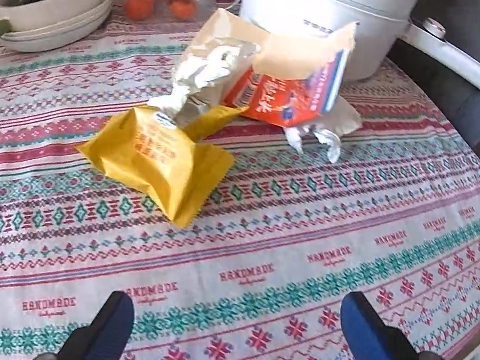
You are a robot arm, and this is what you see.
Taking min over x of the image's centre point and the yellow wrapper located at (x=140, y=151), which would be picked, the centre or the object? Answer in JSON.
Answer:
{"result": "the object"}
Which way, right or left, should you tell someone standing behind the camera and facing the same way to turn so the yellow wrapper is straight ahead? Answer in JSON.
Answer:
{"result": "left"}
